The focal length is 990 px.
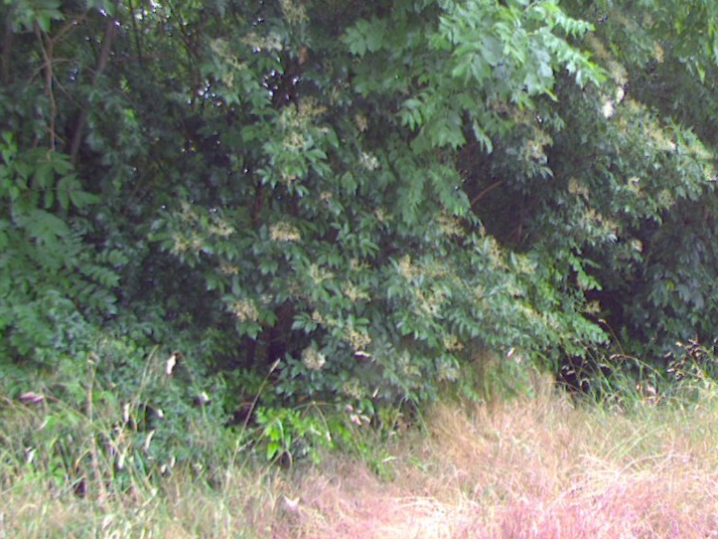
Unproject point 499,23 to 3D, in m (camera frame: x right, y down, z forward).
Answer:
(0.50, -0.84, 3.49)

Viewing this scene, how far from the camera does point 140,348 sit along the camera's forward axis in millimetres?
4860

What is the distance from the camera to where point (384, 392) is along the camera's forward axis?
205 inches

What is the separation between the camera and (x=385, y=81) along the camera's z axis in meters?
4.45

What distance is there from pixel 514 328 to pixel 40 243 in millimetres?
2518

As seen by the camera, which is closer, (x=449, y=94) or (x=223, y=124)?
(x=449, y=94)

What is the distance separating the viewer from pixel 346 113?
4905 millimetres

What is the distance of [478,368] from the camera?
20.5 ft

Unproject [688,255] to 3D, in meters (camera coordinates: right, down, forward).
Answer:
(2.60, -0.11, 7.61)

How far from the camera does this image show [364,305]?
196 inches

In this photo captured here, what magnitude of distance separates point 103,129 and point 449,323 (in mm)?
2035

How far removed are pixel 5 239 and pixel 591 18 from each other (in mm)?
2661

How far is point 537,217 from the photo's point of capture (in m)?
6.20

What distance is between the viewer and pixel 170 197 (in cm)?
480

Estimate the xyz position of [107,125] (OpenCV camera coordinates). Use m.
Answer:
(-1.15, -0.63, 4.58)

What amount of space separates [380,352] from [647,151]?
2572 millimetres

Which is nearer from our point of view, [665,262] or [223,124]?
[223,124]

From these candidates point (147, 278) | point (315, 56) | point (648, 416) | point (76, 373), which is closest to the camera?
point (76, 373)

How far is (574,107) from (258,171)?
2481mm

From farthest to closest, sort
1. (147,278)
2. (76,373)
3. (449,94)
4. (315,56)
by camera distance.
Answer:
1. (147,278)
2. (315,56)
3. (76,373)
4. (449,94)

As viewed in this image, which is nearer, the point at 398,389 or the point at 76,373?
the point at 76,373

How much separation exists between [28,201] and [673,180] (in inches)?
154

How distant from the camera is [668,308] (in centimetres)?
836
